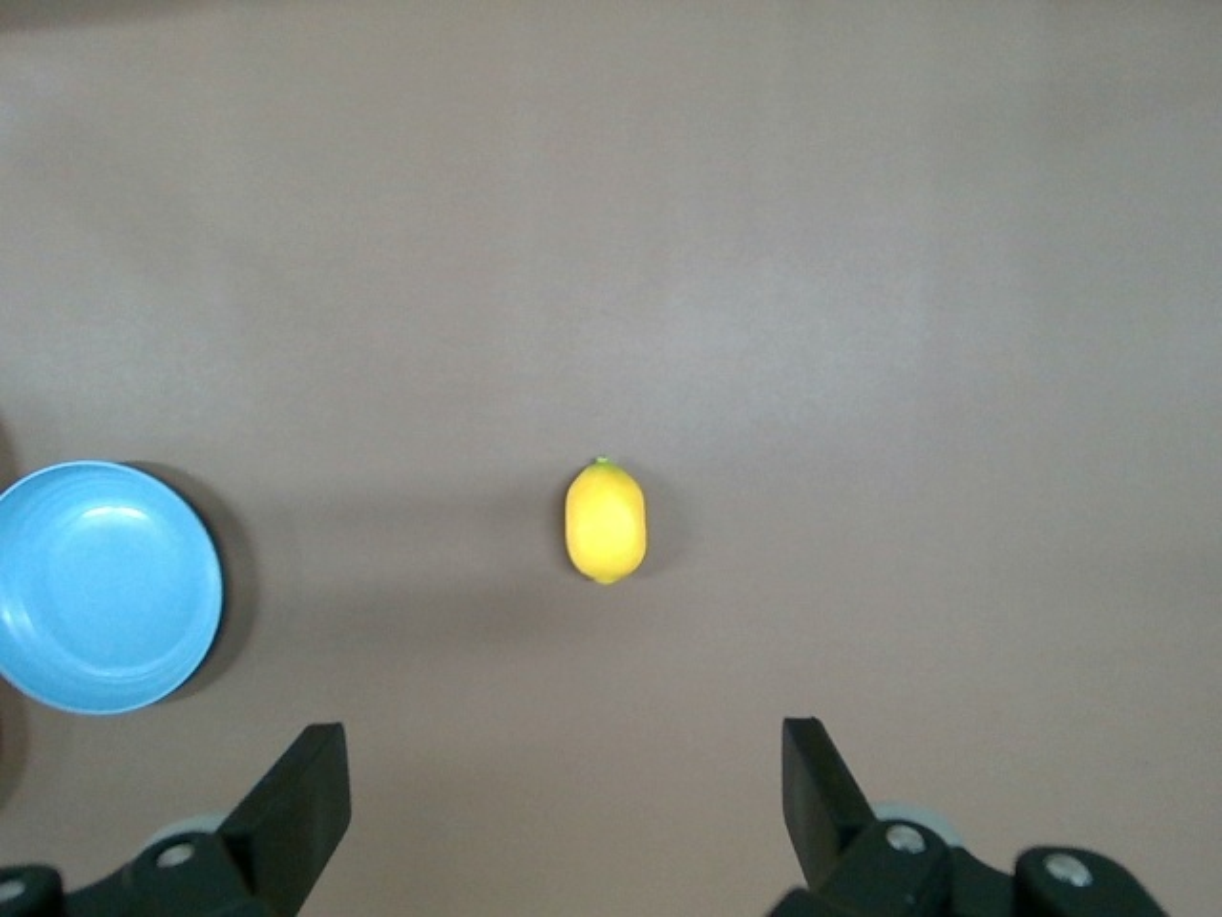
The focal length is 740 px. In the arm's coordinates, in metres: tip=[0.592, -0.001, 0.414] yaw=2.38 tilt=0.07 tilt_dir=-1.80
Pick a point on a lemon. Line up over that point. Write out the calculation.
Lemon: pixel (604, 505)
Going straight down, the gripper lands at: (613, 517)
Gap right in the image: about -0.006 m
Gap up in the image: about 0.008 m
Image right, in the arm's axes = (cos(yaw), sin(yaw)) = (cos(2.38), sin(2.38)) = (-0.724, 0.690)
Image up, in the arm's axes = (-sin(yaw), cos(yaw)) = (-0.690, -0.724)
Move = gap right * image right + gap up * image up = -0.006 * (-0.724, 0.690) + 0.008 * (-0.690, -0.724) = (-0.001, -0.010) m
Target = tip + move = (0.592, -0.001) + (-0.001, -0.010) = (0.591, -0.011) m
Length of the move = sqrt((-0.001)^2 + (-0.010)^2) = 0.010 m
Lined up to begin with (within 0.02 m)? 0.010 < 0.02, so yes
